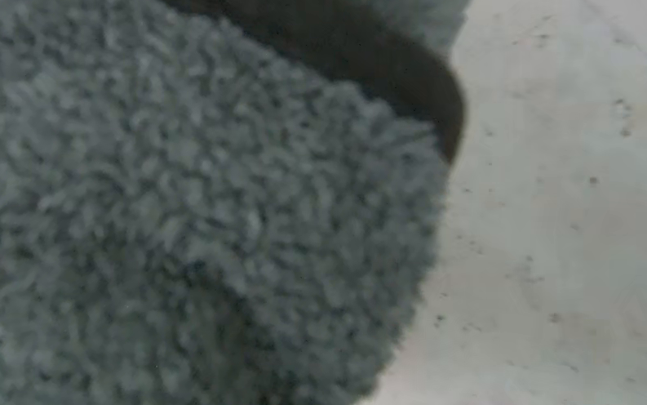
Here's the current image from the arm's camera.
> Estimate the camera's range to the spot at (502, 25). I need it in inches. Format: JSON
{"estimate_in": 8.0}
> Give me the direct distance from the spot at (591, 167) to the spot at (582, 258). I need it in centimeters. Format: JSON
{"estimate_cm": 2.7}
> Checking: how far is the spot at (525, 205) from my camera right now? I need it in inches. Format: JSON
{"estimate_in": 8.1}
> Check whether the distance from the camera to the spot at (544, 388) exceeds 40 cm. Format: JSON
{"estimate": false}
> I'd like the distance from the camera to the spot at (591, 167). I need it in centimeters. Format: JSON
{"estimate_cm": 20.6}
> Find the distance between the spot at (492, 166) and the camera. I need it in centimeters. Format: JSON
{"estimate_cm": 20.4}
